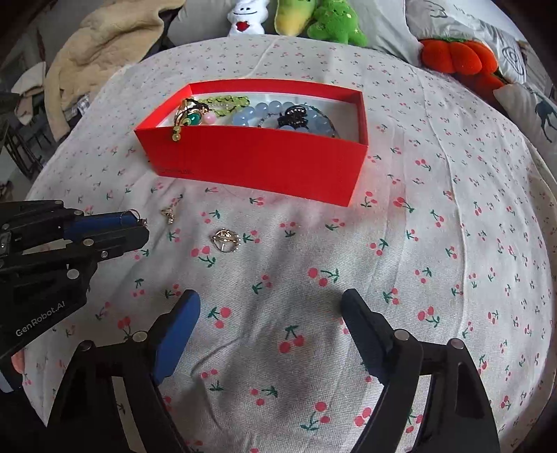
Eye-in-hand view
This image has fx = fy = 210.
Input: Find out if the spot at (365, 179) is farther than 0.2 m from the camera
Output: no
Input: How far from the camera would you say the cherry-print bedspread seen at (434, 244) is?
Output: 0.127 m
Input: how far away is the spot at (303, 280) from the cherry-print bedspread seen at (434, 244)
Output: 0.106 m
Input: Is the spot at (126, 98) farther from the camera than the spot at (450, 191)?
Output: yes
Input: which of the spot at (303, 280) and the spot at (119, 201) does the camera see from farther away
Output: the spot at (119, 201)
